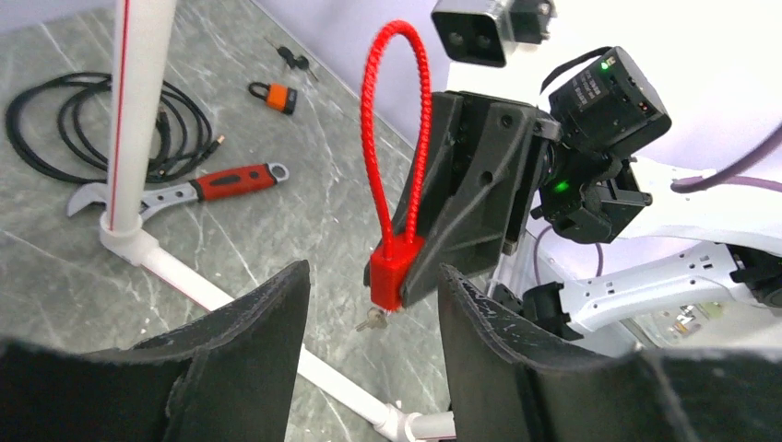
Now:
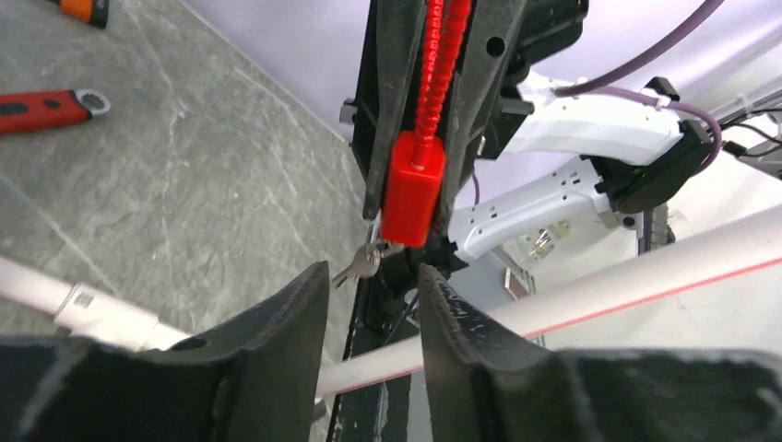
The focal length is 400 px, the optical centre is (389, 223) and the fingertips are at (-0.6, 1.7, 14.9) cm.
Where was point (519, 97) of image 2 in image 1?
[637, 187]
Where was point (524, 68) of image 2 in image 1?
[613, 165]
